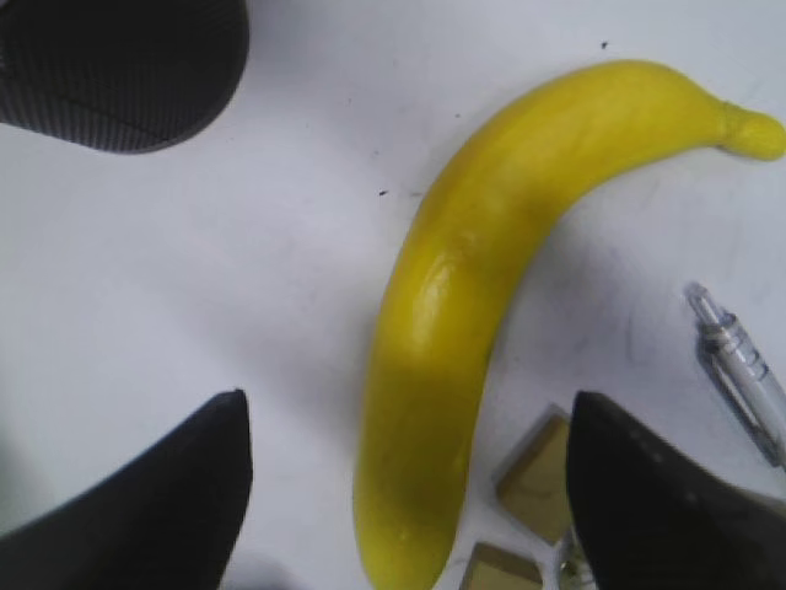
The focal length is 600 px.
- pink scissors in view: false
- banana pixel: <473, 296>
